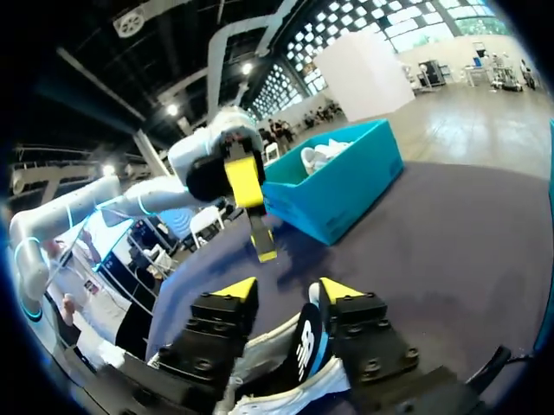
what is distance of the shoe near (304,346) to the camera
approx. 4.9 in

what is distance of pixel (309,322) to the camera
approx. 5.1 in

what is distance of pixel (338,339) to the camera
approx. 2.5 in

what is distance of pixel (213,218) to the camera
approx. 67.1 in

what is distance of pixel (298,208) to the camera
approx. 13.6 in

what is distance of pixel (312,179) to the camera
approx. 11.4 in

